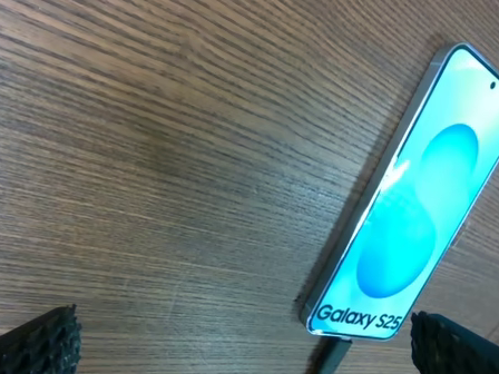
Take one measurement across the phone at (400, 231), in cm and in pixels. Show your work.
Physical span: about 14.6 cm
Opposite edges: (344, 336), (490, 65)
Apparent span = sqrt((490 - 344)^2 + (336 - 65)^2) = 308 px
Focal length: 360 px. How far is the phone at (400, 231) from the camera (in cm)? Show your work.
Depth = focal length * physical span / apparent span = 360 * 14.6 / 308 = 17.1 cm
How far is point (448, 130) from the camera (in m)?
0.16
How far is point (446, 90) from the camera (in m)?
0.15
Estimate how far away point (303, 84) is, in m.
0.13
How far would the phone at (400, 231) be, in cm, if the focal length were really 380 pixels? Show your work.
Depth = focal length * physical span / apparent span = 380 * 14.6 / 308 = 18.0 cm
